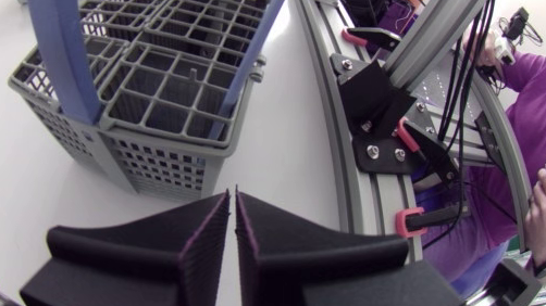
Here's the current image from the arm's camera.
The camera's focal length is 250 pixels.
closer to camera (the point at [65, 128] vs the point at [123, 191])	the point at [65, 128]
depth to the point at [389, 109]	22 centimetres
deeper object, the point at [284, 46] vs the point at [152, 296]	the point at [284, 46]
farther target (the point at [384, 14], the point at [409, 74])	the point at [384, 14]
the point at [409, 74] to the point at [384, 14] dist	150 centimetres
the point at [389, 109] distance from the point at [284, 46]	19 centimetres
